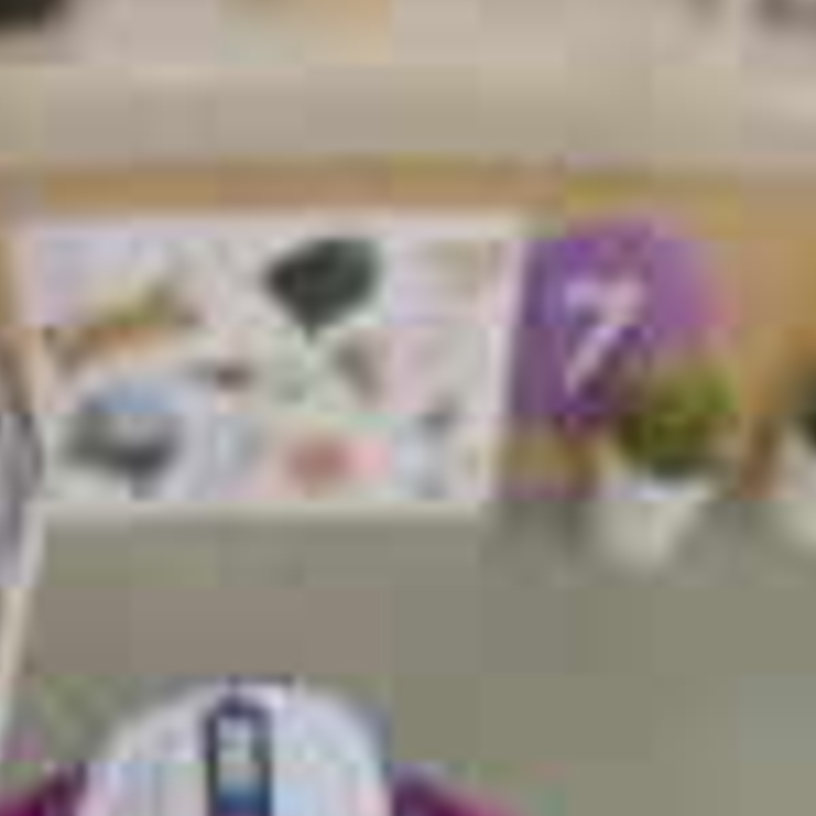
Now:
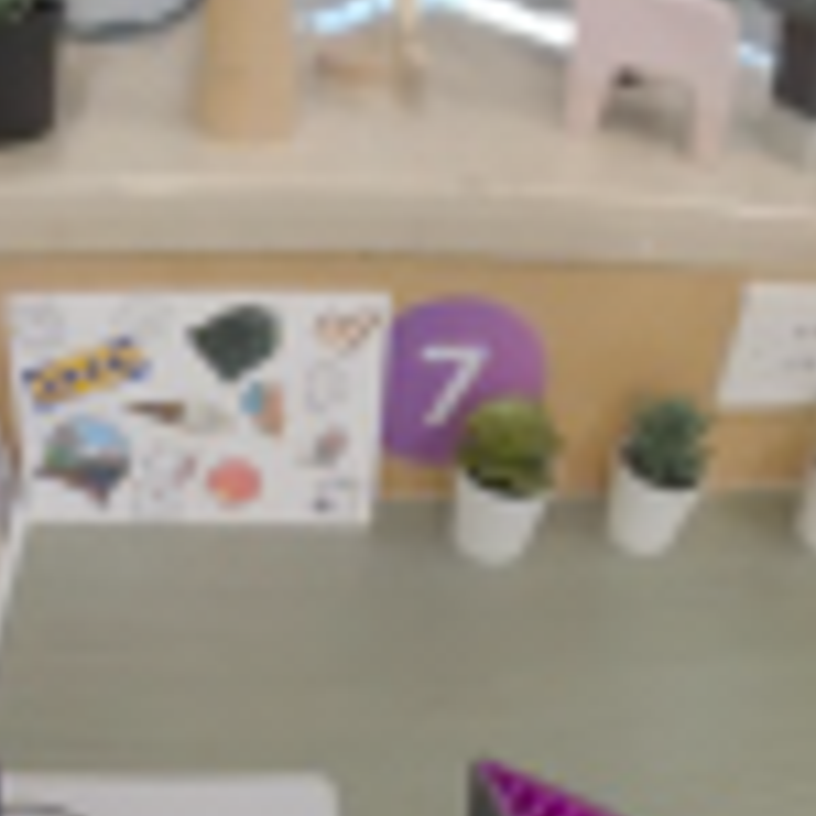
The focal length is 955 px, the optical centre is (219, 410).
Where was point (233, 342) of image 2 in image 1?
[318, 283]
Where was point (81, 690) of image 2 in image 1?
hidden
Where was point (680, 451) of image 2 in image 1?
out of view
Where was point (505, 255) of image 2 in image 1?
[673, 168]
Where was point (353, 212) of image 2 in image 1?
[481, 107]
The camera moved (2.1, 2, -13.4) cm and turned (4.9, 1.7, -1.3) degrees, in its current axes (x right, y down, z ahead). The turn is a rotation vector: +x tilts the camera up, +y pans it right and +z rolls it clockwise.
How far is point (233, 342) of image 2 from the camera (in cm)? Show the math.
Match in image 1: (318, 283)
Lens distortion: small
Corrected for the turn = (318, 283) rotated by (-4.9, -1.7, 1.3) degrees = (291, 368)
Shift in x = 291 − 233 = 58 px
Pixels from centre = 291 − 219 = 72 px
Depth = (focal length × move right − pixels from centre × move ahead) / shift = (955 × 2.1 − 72 × (-13.4)) / 58 = (2005.5 − (-964.8)) / 58 = 2970.3 / 58 = 51.2 cm
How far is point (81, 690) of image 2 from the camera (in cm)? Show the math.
Match in image 1: hidden, so can't triangulate
Depth ≈ 47.8 cm
